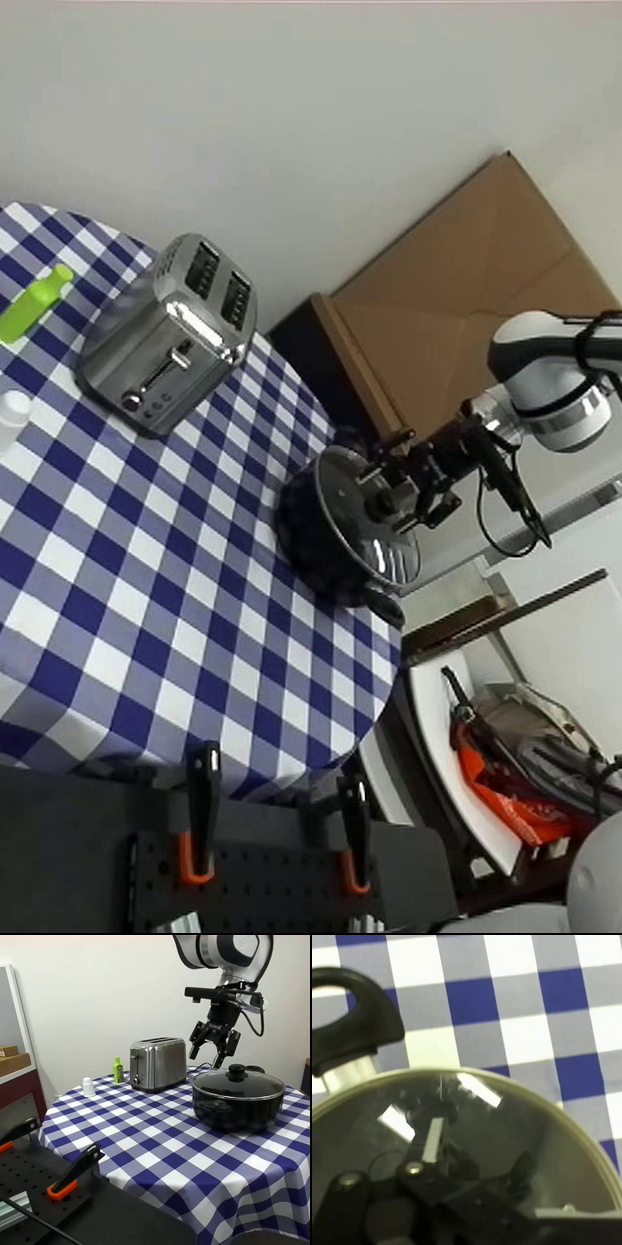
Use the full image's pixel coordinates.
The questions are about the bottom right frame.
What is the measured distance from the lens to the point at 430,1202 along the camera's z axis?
0.101 meters

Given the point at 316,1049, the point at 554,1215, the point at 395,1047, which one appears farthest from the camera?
the point at 395,1047

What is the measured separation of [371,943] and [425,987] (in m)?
0.061

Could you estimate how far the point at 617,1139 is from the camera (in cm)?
33.5

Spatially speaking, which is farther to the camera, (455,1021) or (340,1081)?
(455,1021)

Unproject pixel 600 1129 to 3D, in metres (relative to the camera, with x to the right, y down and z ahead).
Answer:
(0.125, 0.037, 0.335)

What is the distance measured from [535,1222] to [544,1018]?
0.891 feet

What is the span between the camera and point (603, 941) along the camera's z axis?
341 millimetres

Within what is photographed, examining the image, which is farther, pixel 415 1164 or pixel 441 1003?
pixel 441 1003

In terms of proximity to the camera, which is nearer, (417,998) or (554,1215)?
(554,1215)

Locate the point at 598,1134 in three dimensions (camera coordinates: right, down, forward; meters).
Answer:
(0.123, 0.042, 0.335)

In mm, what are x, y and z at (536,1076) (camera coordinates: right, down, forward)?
(65, -13, 332)

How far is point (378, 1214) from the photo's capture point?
10.8 centimetres

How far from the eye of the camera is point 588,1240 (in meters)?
0.087

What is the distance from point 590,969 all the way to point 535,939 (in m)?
0.059

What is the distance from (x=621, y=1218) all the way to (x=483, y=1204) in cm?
3.8

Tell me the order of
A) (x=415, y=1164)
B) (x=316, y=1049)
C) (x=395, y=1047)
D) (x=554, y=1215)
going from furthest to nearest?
(x=395, y=1047) → (x=316, y=1049) → (x=415, y=1164) → (x=554, y=1215)

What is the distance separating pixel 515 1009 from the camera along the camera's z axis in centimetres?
33.3

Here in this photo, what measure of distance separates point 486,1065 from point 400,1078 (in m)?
0.135

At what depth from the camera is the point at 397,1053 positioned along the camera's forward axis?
1.061ft

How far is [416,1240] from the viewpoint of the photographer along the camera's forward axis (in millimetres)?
111

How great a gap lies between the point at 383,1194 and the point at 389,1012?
0.134 meters

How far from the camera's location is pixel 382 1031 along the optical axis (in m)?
0.221
